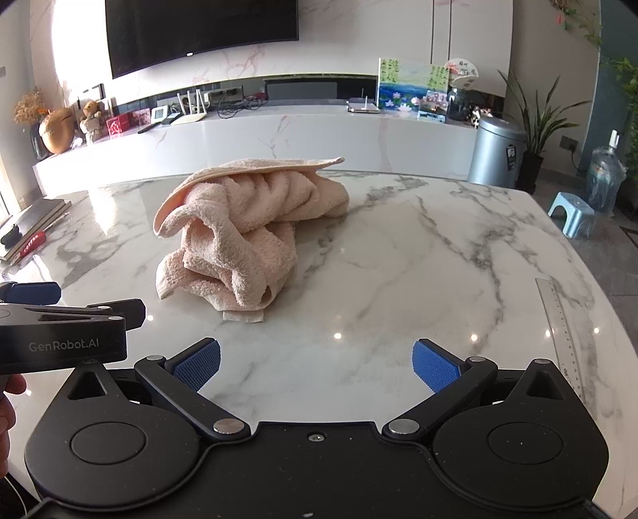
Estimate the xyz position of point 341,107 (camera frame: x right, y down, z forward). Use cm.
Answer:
(12.6, -84.9, 140.5)

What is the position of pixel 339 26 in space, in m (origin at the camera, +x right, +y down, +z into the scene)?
(0.112, -1.229, 1.147)

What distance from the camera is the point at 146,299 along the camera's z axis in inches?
11.22

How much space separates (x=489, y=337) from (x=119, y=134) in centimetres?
206.8

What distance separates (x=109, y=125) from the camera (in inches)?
57.23

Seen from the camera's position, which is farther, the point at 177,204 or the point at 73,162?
the point at 73,162

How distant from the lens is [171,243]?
14.09 inches

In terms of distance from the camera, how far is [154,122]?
1485mm

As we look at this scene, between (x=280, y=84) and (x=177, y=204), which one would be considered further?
(x=280, y=84)

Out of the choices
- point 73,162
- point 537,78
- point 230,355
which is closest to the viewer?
point 230,355

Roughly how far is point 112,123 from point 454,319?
84.44 inches

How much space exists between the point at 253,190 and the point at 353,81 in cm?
147.0

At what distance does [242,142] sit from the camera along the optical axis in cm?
139.1

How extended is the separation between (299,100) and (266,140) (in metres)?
0.352

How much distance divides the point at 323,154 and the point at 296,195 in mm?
1204

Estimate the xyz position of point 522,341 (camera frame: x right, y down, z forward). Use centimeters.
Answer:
(19.9, 7.0, 23.5)

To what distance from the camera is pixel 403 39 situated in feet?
3.782

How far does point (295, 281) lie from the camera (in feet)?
0.996

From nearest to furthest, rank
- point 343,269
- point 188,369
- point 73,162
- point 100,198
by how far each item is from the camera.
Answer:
point 188,369, point 343,269, point 100,198, point 73,162

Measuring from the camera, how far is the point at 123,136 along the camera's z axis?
1.364 metres

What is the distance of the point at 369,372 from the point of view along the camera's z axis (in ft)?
0.737

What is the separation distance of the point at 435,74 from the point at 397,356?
5.184ft

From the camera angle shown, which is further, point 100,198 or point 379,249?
point 100,198
